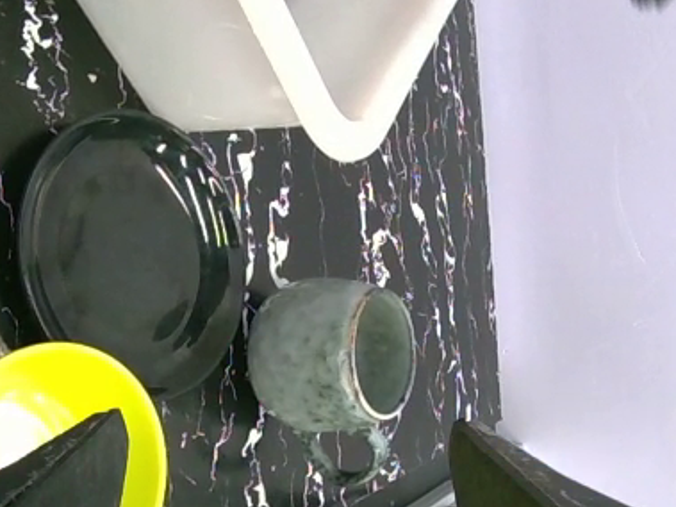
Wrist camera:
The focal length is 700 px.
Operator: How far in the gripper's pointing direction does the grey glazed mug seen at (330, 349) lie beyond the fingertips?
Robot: It's 16.8 centimeters.
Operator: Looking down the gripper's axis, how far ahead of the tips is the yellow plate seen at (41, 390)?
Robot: 9.8 centimeters forward.
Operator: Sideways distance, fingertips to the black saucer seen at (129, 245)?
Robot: It's 9.0 centimeters to the left.
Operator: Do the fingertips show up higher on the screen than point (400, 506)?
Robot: Yes.
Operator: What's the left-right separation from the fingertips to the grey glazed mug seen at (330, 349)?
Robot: Something like 1.8 centimeters to the right.
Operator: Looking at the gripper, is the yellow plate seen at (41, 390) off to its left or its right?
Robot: Left, that's it.
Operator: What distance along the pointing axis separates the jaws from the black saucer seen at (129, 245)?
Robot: Approx. 19.5 centimeters.
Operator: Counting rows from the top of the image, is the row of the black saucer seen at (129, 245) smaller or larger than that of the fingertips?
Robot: The row number is smaller for the black saucer seen at (129, 245).
